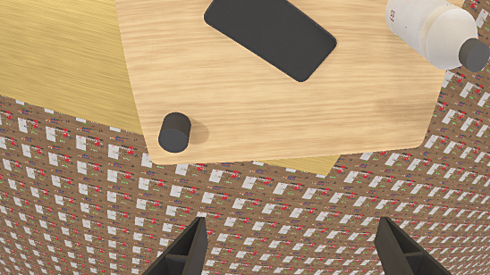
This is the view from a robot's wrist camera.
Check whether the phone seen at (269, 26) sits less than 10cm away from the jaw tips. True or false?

false

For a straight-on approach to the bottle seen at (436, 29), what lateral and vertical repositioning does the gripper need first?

right: 14.9cm; up: 7.4cm

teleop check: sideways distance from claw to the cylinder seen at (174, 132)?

left: 12.9cm

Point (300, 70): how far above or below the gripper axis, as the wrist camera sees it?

up: 0.8cm

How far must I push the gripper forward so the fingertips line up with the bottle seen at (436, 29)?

17.9cm

